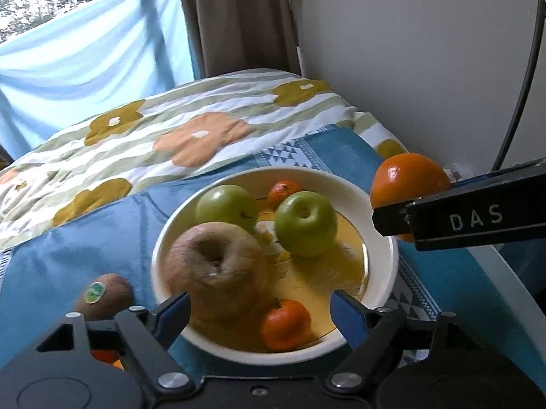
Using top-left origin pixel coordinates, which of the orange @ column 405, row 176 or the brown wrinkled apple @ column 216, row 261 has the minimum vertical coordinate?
The orange
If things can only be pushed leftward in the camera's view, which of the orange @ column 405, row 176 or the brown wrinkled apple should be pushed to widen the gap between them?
The brown wrinkled apple
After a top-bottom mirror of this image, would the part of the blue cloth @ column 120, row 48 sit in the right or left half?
Left
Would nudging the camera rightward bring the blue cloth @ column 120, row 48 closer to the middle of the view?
No
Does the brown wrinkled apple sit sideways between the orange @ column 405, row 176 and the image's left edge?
Yes
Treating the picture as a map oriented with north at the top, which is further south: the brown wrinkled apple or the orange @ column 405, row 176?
The brown wrinkled apple
